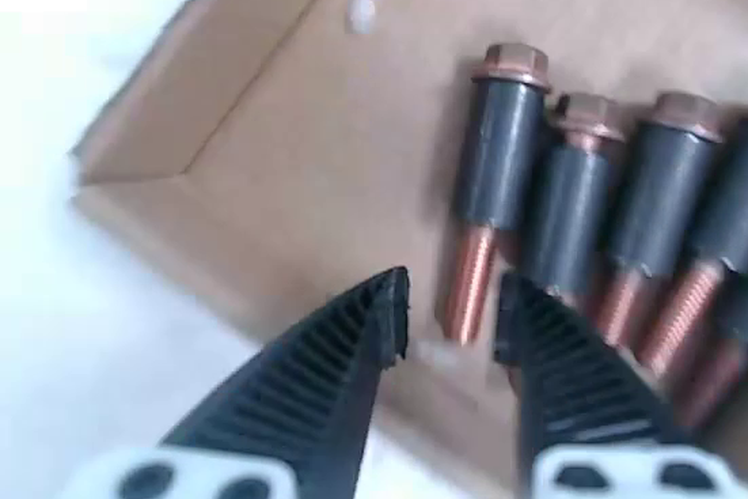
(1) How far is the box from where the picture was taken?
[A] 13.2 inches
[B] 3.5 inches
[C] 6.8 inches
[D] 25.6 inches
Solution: [C]
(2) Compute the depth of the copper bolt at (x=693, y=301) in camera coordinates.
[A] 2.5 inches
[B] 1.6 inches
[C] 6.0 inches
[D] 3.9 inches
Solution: [C]
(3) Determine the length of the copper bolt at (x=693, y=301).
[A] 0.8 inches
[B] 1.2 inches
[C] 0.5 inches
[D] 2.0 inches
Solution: [B]
